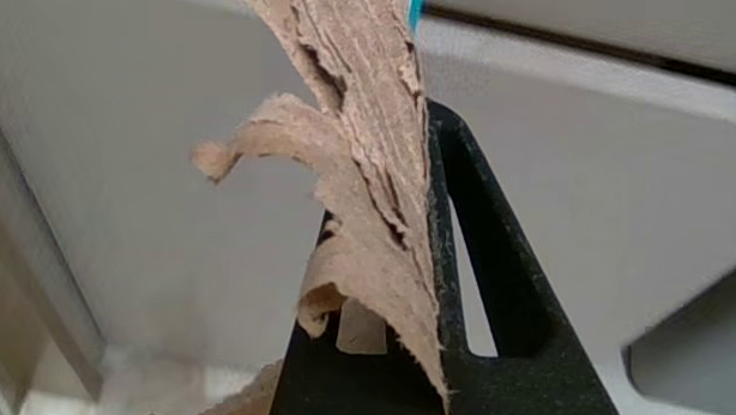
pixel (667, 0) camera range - 28.1 centimeters
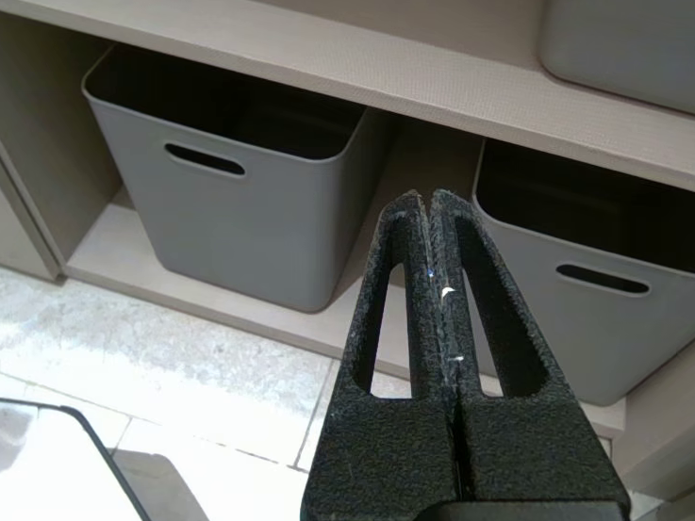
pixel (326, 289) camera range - 74.2 centimeters
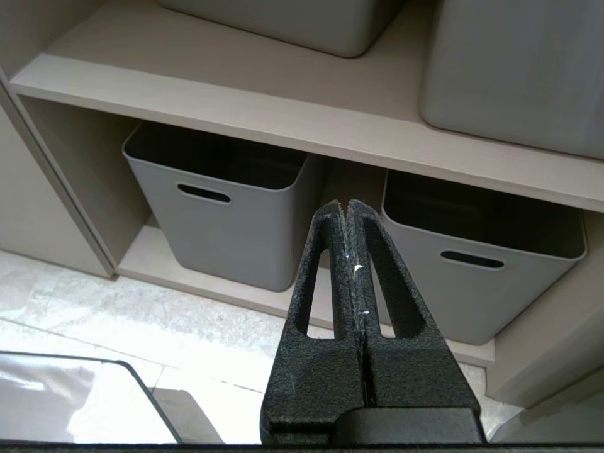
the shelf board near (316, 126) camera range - 45.0 centimeters
